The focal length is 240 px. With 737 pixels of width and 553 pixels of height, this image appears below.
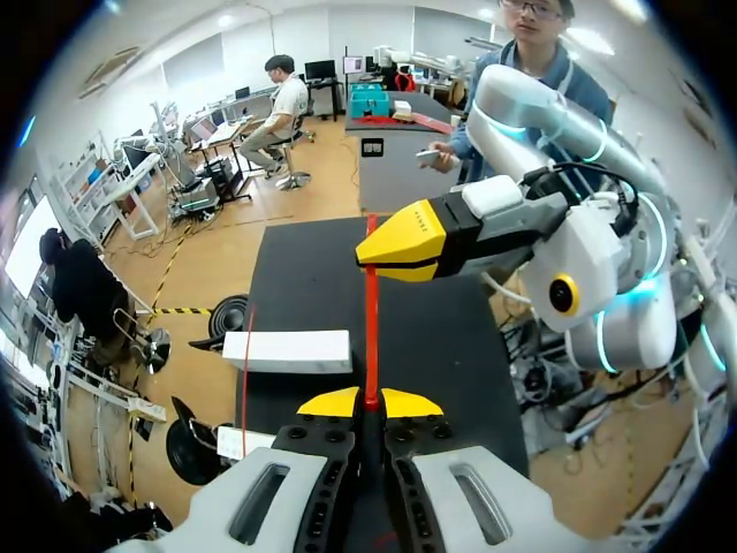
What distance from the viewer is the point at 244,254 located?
1.797 metres

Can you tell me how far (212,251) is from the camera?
1810 mm

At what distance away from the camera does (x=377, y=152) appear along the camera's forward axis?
157.2 cm

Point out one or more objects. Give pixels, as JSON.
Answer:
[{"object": "taut red strap", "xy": [371, 324]}]

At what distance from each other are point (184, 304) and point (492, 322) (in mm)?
2024

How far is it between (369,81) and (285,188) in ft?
8.829

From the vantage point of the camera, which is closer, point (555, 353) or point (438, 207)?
point (438, 207)

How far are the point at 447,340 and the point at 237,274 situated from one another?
1.663m

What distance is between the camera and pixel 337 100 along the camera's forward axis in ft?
11.726

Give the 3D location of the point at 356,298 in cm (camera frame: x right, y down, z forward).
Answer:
(-4.8, 3.9, 65.5)

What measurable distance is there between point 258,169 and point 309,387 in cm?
297.3

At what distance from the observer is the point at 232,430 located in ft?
1.147

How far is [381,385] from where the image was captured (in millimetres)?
525

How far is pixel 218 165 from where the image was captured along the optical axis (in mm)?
1990

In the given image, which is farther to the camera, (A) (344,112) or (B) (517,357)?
(A) (344,112)

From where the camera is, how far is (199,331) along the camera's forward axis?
1.388m

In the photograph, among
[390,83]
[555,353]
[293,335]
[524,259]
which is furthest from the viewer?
[390,83]

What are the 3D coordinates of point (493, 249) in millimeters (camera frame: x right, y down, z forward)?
(78, -23, 145)
